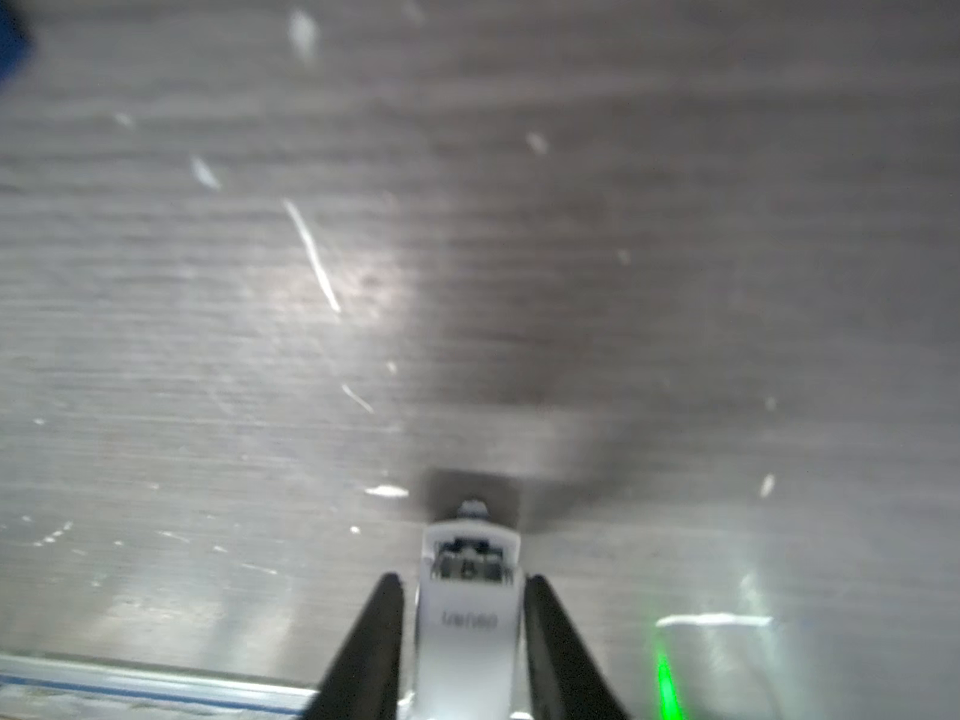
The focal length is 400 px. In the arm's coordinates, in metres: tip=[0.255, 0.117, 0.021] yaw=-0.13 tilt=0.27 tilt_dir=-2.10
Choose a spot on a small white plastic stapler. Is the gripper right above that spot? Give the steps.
Small white plastic stapler: at (469, 618)
Where the gripper would land: (478, 594)
Gap right in the image: about -0.001 m
Gap up in the image: about 0.009 m, after correcting for the viewing angle (in raw pixels, the point is below the landing spot)
Image right, in the arm's axes = (cos(yaw), sin(yaw)) = (cos(-0.13), sin(-0.13)) = (0.992, -0.130)
Image up, in the arm's axes = (-sin(yaw), cos(yaw)) = (0.130, 0.992)
Move = gap right * image right + gap up * image up = -0.001 * (0.992, -0.130) + 0.009 * (0.130, 0.992) = (0.000, 0.009) m
Goal = tip + move = (0.255, 0.117) + (0.000, 0.009) = (0.255, 0.126) m
Length of the move = sqrt(0.000^2 + 0.009^2) = 0.009 m
Lined up (within 0.02 m)? 0.009 < 0.02, so yes
